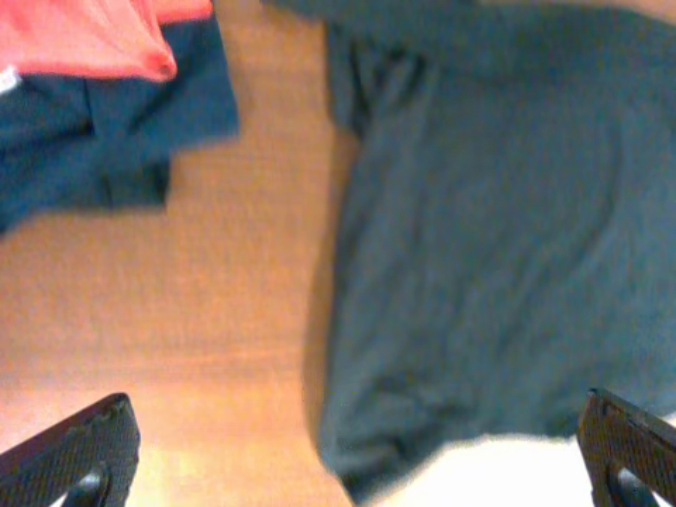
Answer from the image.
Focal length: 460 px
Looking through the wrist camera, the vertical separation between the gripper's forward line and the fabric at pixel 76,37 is seven centimetres up.
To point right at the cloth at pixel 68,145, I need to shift twenty centimetres left and zero centimetres up.
